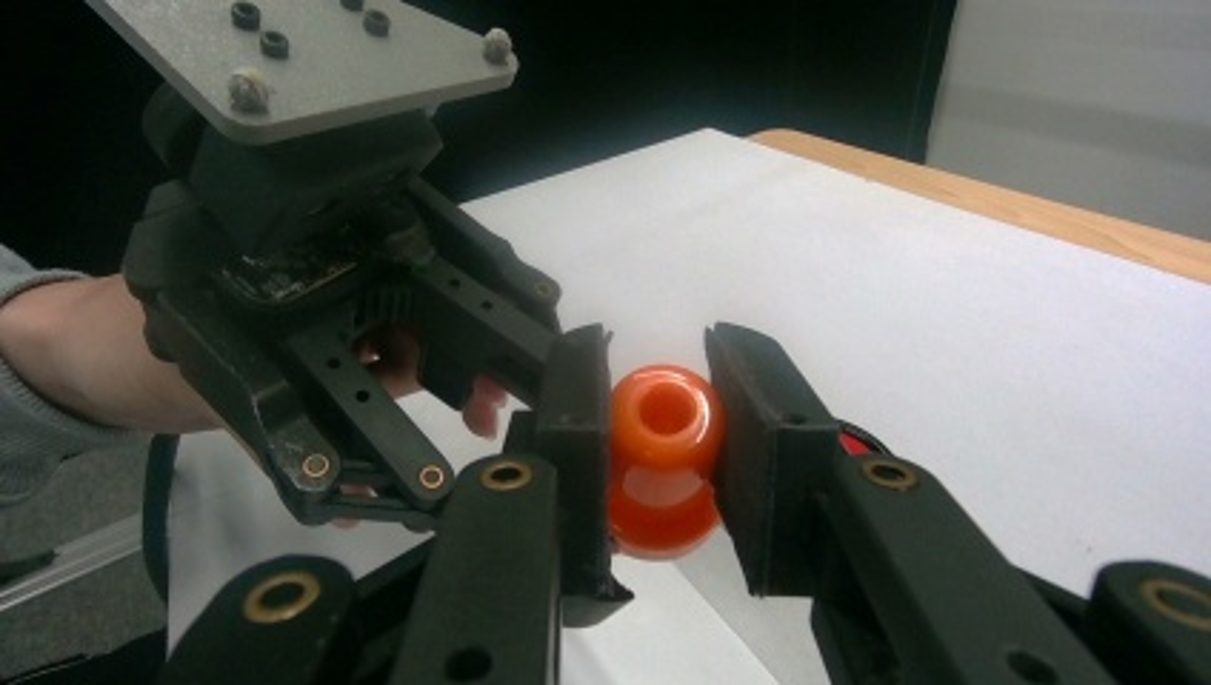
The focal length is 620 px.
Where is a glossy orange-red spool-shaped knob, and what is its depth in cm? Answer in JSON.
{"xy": [666, 438], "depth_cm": 8.3}
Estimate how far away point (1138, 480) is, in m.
0.230
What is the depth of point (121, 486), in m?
1.234
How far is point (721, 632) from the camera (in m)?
0.200
